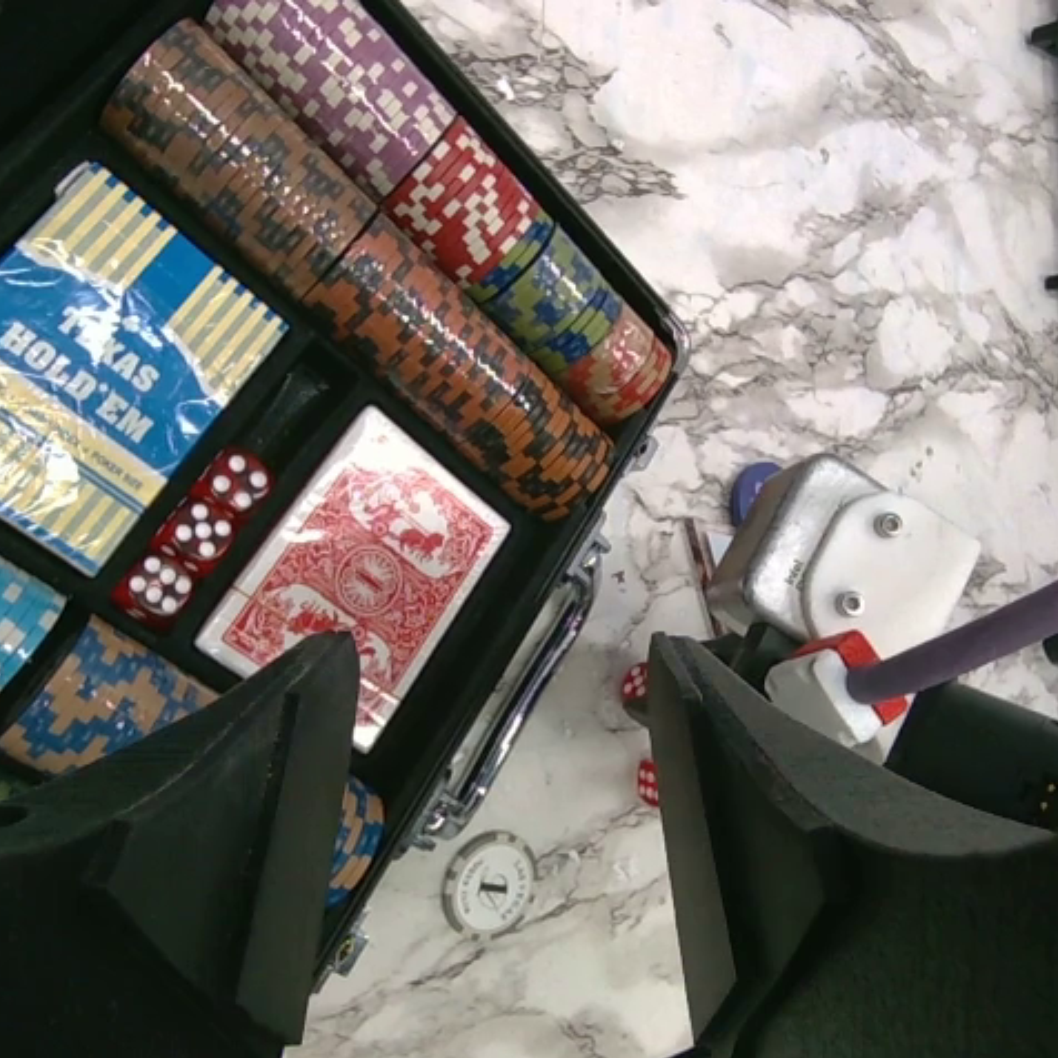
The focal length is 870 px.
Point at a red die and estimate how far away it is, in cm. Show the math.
Location: (156, 590)
Edge pixels: (133, 617), (178, 562)
Span in pixels = √((178 − 133)² + (617 − 562)²) = 71 px
Real span ≈ 1.9 cm
Depth = focal length × real span / span in pixels = 870 × 1.9 / 71 = 23.3 cm
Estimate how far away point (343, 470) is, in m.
0.27
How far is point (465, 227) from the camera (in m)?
0.27
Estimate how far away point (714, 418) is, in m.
0.39
